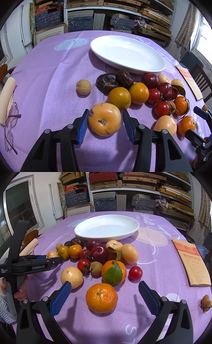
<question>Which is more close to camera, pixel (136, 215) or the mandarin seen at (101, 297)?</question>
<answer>The mandarin seen at (101, 297)</answer>
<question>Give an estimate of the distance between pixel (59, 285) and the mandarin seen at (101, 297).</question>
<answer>11.7 centimeters</answer>
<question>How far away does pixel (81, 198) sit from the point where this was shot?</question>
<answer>119.6 centimeters</answer>
